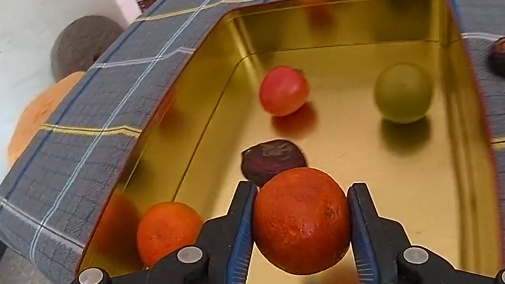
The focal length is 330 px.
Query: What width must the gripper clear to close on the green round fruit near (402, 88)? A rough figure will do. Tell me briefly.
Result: My estimate is 3 cm.
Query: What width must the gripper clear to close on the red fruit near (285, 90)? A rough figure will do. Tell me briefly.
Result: My estimate is 3 cm.
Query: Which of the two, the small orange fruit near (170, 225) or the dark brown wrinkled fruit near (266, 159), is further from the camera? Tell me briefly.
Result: The dark brown wrinkled fruit is farther.
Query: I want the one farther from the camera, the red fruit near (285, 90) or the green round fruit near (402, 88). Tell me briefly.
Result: The farther one is the red fruit.
